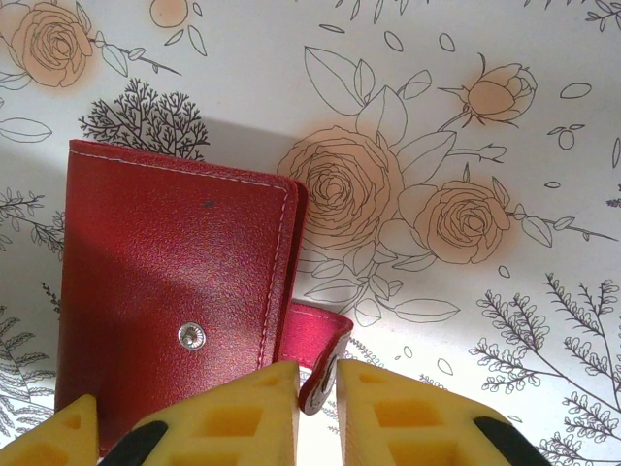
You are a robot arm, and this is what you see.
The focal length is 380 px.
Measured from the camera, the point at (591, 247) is 115 mm away.
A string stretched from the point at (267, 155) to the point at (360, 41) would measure 45 mm.
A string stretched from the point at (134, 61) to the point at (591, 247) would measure 156 mm.
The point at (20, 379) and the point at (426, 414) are 158 mm apart.
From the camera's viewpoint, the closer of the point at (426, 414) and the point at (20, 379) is the point at (426, 414).
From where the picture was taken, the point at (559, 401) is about 123 mm away.
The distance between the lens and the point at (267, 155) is 123 mm.
